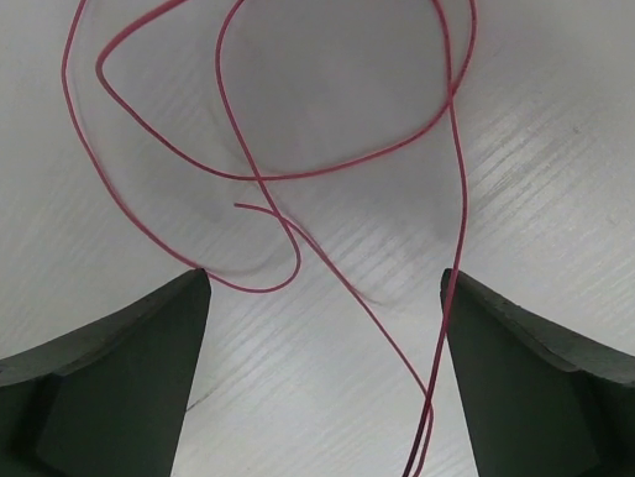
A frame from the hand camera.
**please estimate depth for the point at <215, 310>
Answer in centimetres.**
18.4

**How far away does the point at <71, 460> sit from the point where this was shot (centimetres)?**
7.4

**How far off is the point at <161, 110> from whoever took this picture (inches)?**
6.0

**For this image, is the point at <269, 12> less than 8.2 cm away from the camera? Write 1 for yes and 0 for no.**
0

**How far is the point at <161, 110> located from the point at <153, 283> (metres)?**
0.065

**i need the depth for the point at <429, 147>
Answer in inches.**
5.8

